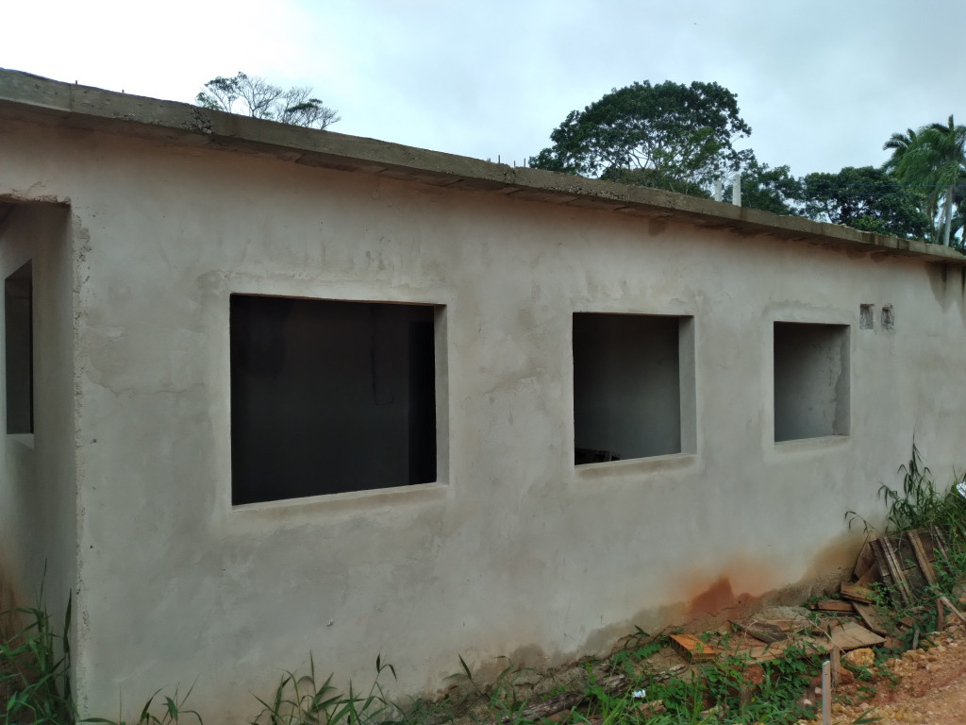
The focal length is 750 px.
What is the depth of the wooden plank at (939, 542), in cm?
671.1
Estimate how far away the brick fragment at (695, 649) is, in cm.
500.0
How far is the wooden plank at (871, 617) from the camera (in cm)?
595.7
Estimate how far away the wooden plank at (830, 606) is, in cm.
616.8
